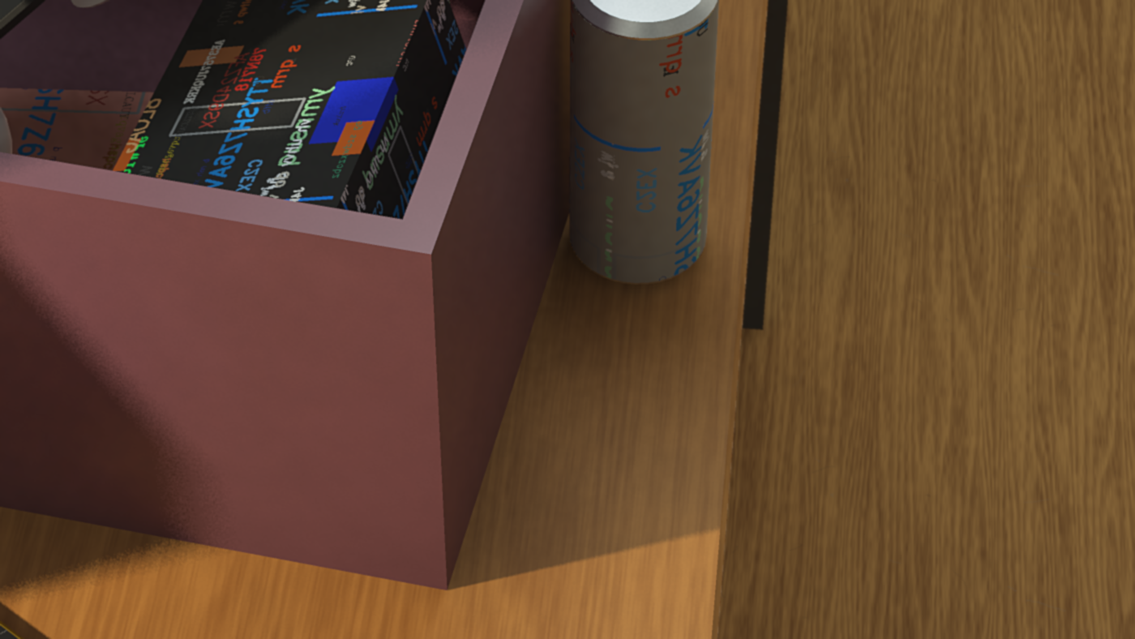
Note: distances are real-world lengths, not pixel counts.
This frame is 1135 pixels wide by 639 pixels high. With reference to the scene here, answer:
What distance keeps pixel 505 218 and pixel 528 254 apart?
0.200 ft

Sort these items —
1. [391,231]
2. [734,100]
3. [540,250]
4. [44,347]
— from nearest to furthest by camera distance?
1. [391,231]
2. [44,347]
3. [540,250]
4. [734,100]

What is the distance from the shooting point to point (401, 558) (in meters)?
1.01

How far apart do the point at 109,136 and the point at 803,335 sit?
3.350ft

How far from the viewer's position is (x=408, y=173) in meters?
1.03

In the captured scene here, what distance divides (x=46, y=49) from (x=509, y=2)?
303mm

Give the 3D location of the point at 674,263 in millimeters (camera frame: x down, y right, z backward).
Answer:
(-21, 41, -1109)

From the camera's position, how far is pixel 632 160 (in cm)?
106.4

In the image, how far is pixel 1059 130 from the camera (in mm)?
2242

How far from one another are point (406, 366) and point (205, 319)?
0.221ft

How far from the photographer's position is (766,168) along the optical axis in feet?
6.50

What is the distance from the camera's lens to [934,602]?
1.94 m

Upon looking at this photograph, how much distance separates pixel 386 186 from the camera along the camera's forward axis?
1.02 metres

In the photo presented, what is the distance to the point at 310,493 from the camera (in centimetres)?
99.6

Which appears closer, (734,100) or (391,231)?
(391,231)

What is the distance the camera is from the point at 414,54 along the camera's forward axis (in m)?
1.04

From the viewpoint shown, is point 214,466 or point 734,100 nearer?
point 214,466

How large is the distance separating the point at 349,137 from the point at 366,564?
0.490 feet

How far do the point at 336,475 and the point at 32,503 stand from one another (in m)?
0.12

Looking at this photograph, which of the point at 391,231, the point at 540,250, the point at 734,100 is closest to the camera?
the point at 391,231

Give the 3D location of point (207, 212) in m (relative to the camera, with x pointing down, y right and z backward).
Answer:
(-0.033, -0.112, -0.905)

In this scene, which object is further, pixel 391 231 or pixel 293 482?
pixel 293 482

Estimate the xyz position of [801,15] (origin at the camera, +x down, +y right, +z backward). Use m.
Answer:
(-0.243, 0.187, -2.331)
